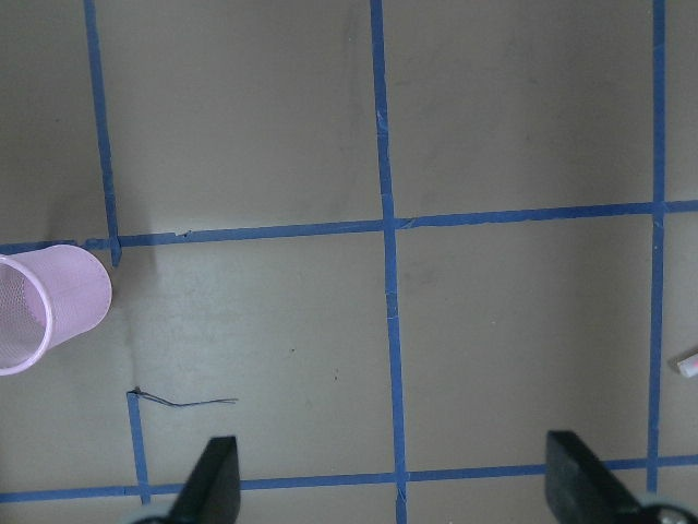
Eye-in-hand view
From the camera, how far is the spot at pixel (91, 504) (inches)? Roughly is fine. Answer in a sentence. Seen from the camera, the spot at pixel (91, 504) lies at a depth of 19 inches.
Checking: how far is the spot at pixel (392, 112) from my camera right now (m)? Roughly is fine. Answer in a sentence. From the viewpoint of this photo, the spot at pixel (392, 112) is 0.44 metres away.
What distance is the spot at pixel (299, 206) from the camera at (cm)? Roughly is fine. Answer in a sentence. The distance from the camera to the spot at pixel (299, 206) is 45 centimetres.
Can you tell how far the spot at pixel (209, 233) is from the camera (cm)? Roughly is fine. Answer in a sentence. Looking through the camera, the spot at pixel (209, 233) is about 45 centimetres away.
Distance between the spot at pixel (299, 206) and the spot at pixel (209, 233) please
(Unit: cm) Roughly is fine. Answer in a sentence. The real-world distance between the spot at pixel (299, 206) and the spot at pixel (209, 233) is approximately 8 centimetres.
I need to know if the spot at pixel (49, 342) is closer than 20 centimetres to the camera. No
